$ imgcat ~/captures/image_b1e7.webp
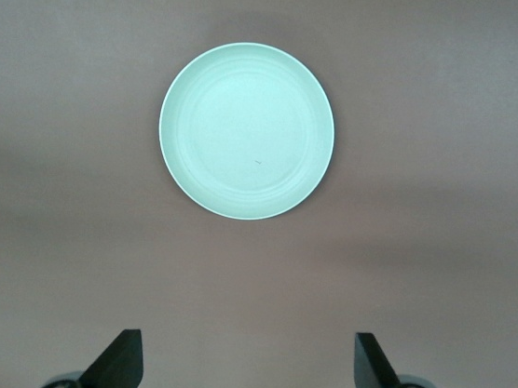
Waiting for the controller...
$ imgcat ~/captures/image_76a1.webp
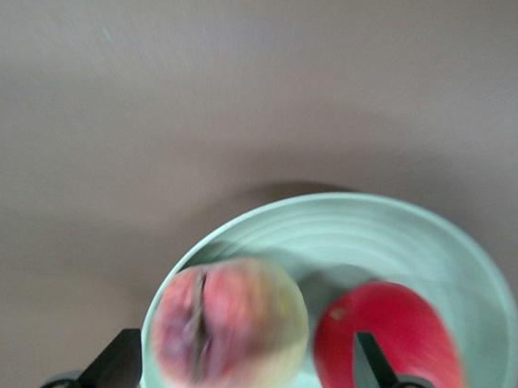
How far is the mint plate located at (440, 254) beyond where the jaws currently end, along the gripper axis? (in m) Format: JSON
{"answer_m": 0.054}
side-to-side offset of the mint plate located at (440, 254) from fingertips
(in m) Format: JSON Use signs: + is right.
{"right_m": 0.111}
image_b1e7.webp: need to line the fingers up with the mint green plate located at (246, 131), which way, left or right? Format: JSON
{"answer": "left"}
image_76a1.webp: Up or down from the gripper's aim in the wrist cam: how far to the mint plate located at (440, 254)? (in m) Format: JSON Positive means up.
{"up_m": 0.026}
